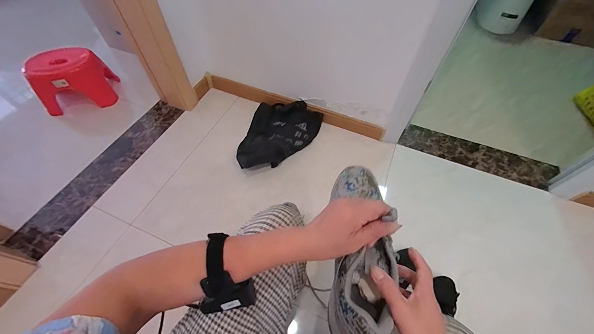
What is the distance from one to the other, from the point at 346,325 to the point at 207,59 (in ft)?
4.14

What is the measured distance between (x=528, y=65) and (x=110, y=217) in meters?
2.37

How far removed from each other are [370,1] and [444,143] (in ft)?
2.28

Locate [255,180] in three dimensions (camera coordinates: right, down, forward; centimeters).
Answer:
(-17.1, 5.7, 103.9)

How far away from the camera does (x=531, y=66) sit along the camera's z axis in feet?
5.10

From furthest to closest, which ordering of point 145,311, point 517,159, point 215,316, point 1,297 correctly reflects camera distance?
point 517,159 > point 1,297 > point 215,316 > point 145,311

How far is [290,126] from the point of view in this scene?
1120mm

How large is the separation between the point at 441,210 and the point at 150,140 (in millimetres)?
1275

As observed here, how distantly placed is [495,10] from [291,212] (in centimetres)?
207.6

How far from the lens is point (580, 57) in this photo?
1.58 m

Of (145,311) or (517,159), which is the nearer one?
(145,311)

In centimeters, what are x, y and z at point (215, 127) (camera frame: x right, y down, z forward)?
(-38.2, -18.7, 118.1)

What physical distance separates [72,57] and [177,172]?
762mm

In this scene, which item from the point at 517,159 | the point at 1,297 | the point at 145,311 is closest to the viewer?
the point at 145,311

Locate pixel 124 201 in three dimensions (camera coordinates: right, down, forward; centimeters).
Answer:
(-67.1, 13.3, 98.1)

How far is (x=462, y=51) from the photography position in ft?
5.28

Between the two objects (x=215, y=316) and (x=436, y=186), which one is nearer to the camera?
(x=215, y=316)

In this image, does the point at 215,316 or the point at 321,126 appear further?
the point at 321,126

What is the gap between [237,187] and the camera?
1.01 m

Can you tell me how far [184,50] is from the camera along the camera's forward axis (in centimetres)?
110.6

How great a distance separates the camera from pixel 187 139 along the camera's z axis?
1147mm

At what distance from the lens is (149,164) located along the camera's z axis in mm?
1080

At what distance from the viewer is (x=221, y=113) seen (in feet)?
4.03
